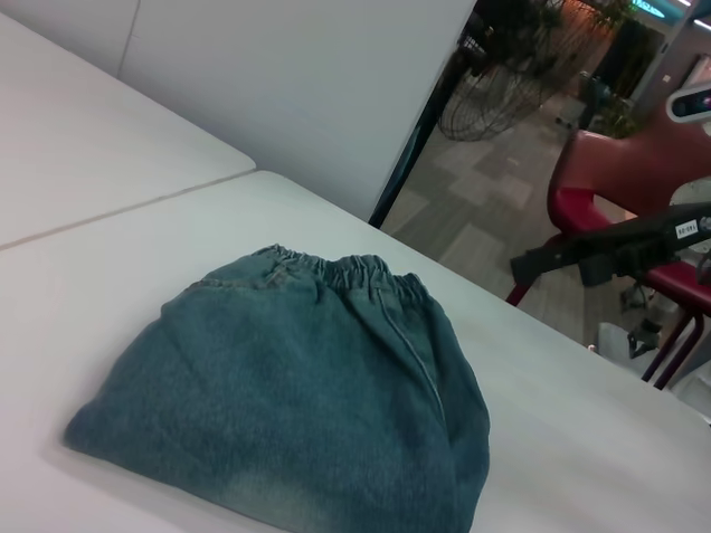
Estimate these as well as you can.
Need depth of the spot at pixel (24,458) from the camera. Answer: ~33.6 centimeters.
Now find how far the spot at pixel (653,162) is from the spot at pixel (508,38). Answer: ~41.6 centimeters.
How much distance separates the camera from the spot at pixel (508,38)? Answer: ~144.5 centimeters.
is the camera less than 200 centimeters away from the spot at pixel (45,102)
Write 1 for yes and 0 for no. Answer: 1
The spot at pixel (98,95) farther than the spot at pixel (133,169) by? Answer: ~13.4 centimeters.
